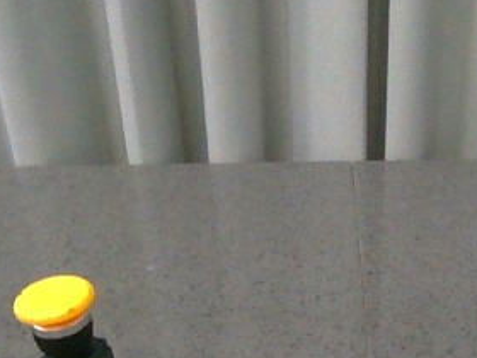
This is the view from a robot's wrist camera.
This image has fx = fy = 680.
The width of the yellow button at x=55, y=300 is 4 centimetres.
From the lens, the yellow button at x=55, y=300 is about 33 centimetres away.
